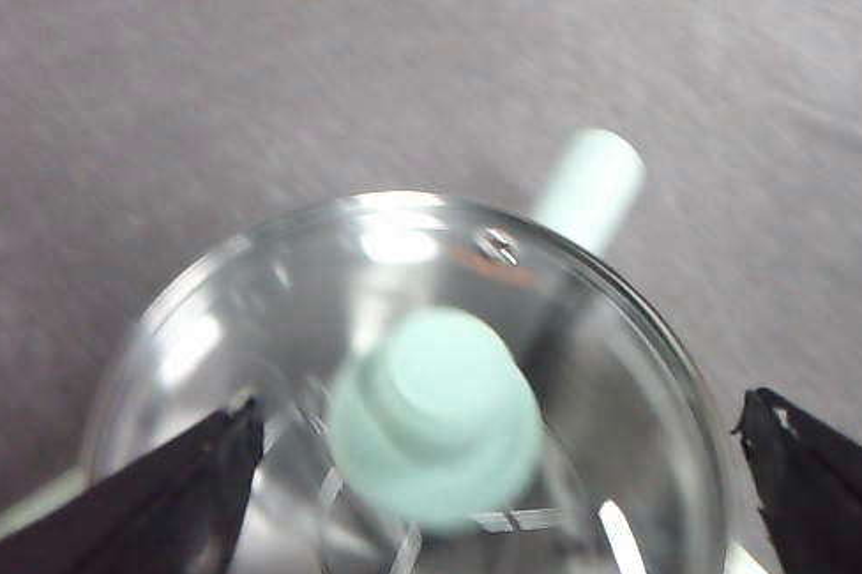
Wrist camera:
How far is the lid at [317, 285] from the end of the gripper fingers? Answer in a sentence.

The lid lies roughly 0.121 meters from the fingertips.

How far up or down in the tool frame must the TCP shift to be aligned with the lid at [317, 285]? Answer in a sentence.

Go 0.026 meters down.

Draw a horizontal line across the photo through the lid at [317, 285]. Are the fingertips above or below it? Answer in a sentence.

In the photo, the fingertips are below the lid at [317, 285].

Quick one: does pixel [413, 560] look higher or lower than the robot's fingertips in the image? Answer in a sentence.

In the image, pixel [413, 560] appears lower than the robot's fingertips.

